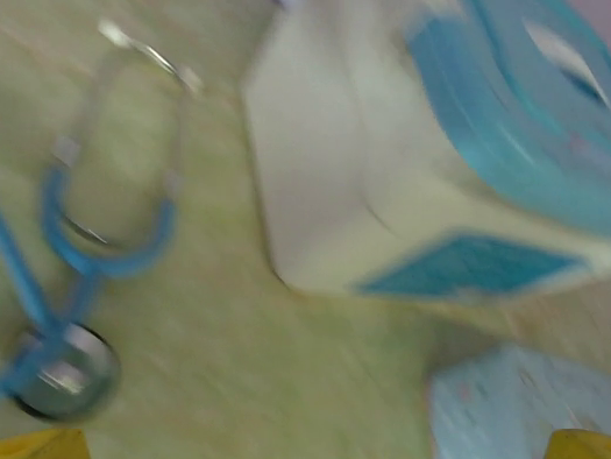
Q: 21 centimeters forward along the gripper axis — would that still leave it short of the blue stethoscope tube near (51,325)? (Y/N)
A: N.
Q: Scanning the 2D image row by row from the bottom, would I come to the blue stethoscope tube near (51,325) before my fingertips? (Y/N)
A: N.
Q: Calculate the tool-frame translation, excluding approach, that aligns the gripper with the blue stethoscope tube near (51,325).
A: Left 12.0 centimeters, down 4.7 centimeters.
